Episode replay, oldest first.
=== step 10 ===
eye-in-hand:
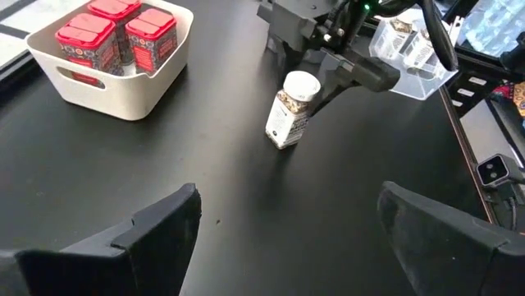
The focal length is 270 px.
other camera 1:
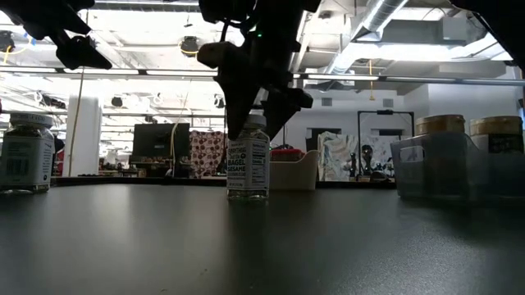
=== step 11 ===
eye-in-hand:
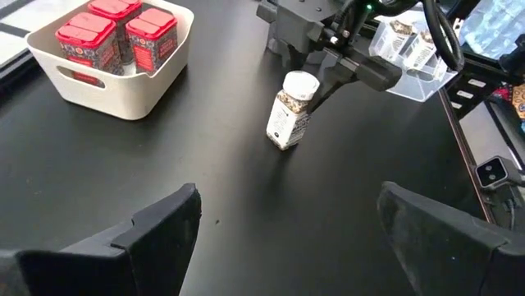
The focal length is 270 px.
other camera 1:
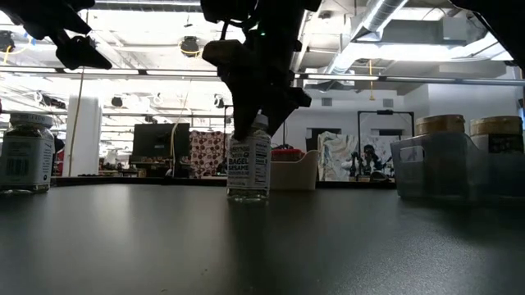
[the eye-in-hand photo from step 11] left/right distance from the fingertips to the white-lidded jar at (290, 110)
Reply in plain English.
Maybe 22 millimetres right.
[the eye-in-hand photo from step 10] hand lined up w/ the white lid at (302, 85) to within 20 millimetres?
no
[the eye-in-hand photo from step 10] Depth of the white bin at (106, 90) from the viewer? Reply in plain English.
Approximately 321 millimetres.
